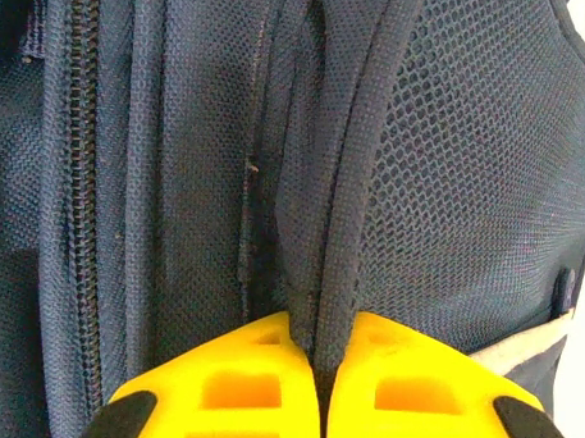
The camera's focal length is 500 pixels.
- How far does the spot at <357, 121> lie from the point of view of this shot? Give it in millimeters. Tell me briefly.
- Close to 79 millimetres.
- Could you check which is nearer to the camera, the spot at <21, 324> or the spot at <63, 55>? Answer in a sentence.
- The spot at <63, 55> is closer to the camera.
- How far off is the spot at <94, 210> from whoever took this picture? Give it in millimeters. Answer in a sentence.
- The spot at <94, 210> sits about 100 millimetres away.
